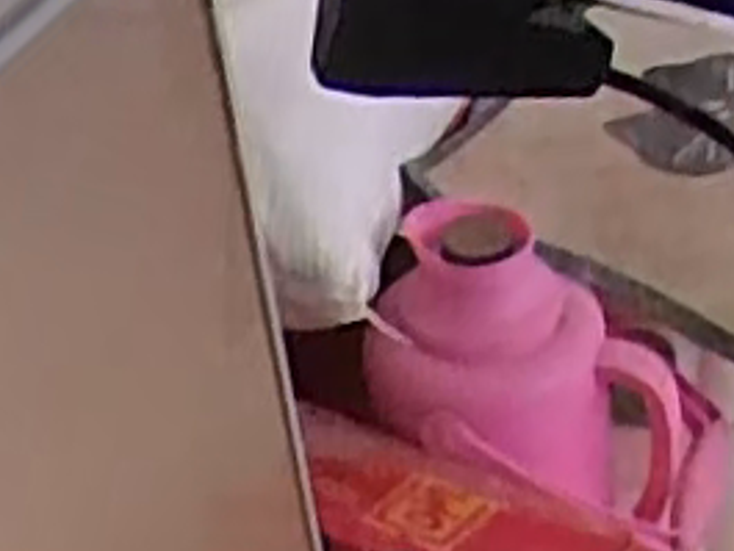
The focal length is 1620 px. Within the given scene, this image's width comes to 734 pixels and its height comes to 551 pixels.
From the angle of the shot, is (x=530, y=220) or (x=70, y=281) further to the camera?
(x=530, y=220)

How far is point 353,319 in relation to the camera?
930mm

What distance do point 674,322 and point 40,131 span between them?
441 millimetres

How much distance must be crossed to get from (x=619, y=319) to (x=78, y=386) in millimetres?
325

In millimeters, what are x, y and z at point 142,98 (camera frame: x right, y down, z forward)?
(-94, -74, 685)

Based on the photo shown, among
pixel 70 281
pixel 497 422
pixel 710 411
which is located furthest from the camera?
pixel 710 411

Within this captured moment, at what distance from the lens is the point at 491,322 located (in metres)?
0.914

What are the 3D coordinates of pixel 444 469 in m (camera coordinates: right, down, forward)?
(0.042, 0.105, 0.883)

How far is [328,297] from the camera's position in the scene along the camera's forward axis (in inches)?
36.40

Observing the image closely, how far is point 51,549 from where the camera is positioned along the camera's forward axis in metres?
0.870

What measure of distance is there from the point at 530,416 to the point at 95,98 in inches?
14.31

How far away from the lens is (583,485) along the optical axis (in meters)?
0.960

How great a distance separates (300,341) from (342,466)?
0.082 meters

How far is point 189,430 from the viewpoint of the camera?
2.838 feet

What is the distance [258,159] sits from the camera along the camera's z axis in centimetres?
86.5

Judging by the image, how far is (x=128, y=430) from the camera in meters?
0.850

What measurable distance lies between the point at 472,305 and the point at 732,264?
182 millimetres

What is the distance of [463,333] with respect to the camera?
909mm

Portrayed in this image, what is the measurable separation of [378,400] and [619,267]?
6.86 inches

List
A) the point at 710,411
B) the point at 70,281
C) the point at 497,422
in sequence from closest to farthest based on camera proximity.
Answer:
the point at 70,281
the point at 497,422
the point at 710,411

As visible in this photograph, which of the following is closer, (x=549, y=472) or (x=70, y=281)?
(x=70, y=281)

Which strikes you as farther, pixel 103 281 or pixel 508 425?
pixel 508 425

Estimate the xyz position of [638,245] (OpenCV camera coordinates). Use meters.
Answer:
(0.165, -0.018, 0.974)
